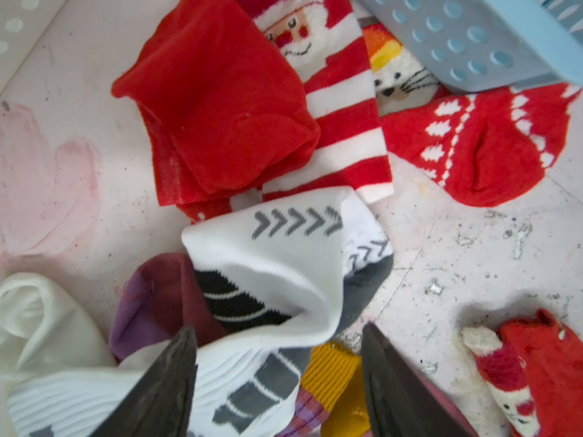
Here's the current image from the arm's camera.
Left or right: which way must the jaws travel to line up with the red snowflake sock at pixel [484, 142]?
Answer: Right.
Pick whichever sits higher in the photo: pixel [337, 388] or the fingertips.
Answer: The fingertips.
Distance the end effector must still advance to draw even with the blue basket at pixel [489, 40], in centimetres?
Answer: 6.6 cm.
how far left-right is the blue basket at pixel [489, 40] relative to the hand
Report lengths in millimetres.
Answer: Right 89 mm.
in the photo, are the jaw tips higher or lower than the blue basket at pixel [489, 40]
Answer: Lower.
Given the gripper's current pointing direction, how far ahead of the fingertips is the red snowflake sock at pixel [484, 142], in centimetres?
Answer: 9.6 cm.
